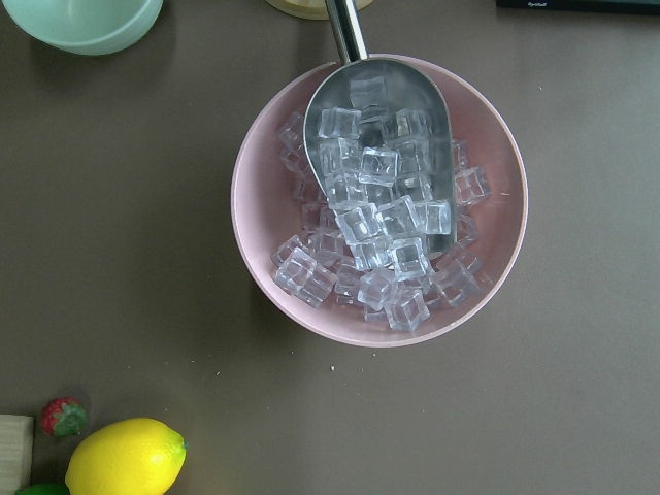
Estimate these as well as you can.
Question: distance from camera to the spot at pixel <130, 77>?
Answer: The spot at pixel <130, 77> sits 43.4 centimeters from the camera.

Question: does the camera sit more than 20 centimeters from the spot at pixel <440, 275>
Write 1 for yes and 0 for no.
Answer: 1

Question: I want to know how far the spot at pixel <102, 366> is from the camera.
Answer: Along the camera's viewing axis, the spot at pixel <102, 366> is 41.3 centimeters out.

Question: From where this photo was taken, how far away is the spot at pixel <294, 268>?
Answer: The z-distance from the camera to the spot at pixel <294, 268> is 34.7 centimeters.

